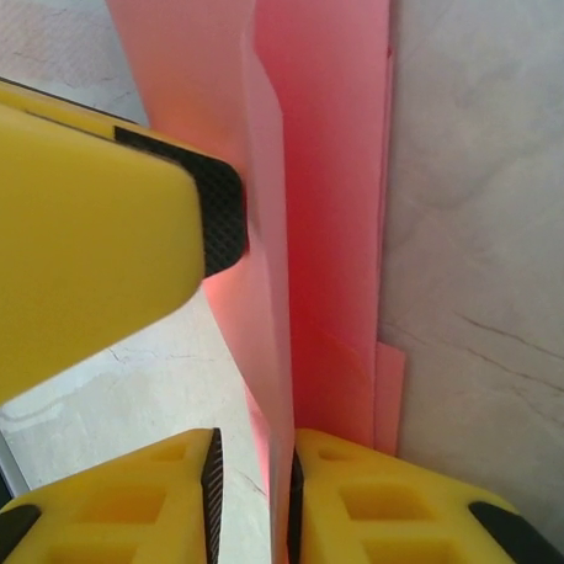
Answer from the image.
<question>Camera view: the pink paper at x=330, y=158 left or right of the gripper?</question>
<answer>To grasp the pink paper at x=330, y=158, the jaws have to slide right.</answer>
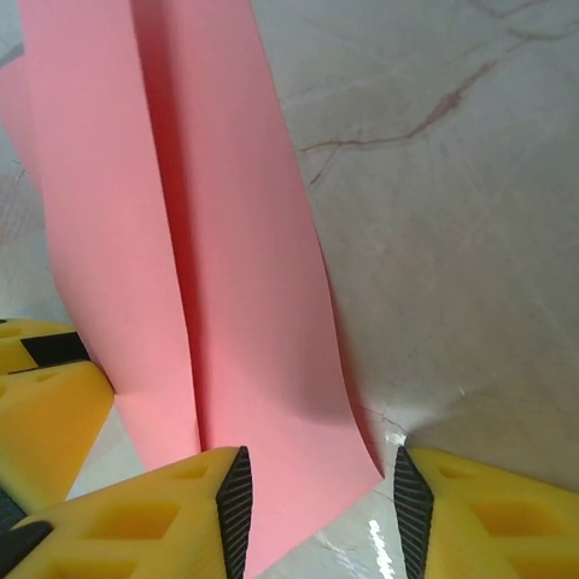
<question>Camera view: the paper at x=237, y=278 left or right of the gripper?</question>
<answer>To grasp the paper at x=237, y=278, the jaws have to slide left.</answer>
